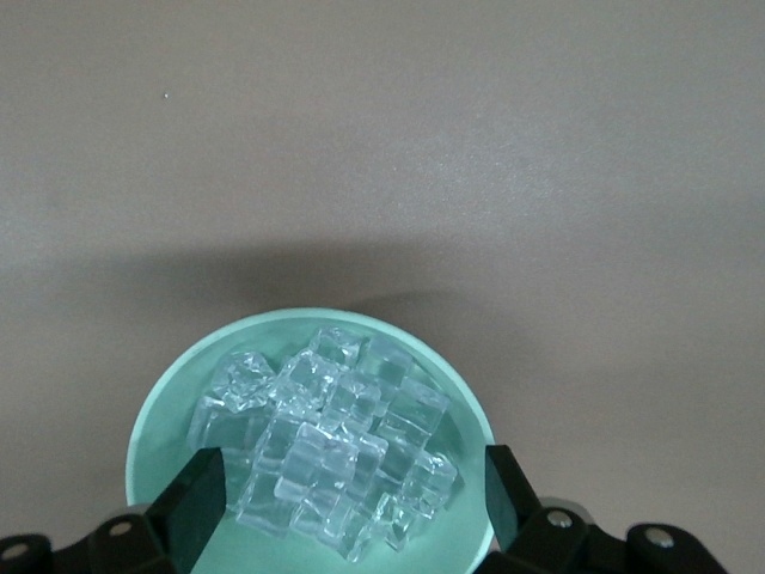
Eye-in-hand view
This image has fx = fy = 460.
To grasp the ice cube located at (243,377), the gripper must open about 2.6 cm.
From the viewpoint of this photo, the ice cube located at (243,377) is 18.3 cm away.
The camera sees the pale green bowl at a depth of 18.1 cm.
As the crow flies, the ice cube located at (243,377) to the pale green bowl located at (452,544) is 10.6 cm.
